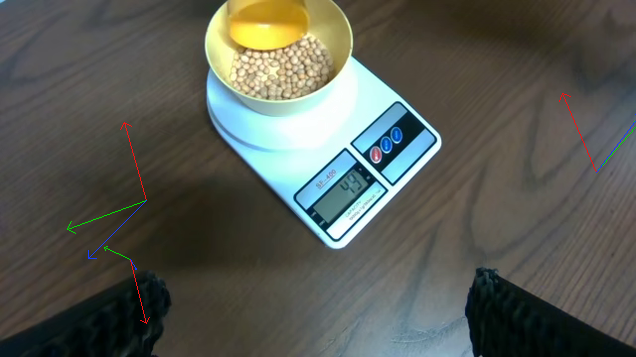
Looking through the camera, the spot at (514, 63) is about 359 mm away.
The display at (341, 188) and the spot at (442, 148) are 115 mm apart.
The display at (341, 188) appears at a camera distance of 286 mm.
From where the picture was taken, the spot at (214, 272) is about 278 mm away.
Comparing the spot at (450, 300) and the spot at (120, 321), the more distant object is the spot at (450, 300).
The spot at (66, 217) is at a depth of 291 mm.
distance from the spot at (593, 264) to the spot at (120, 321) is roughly 364 mm
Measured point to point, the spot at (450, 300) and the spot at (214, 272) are 204 mm apart.
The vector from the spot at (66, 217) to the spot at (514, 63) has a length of 485 mm.
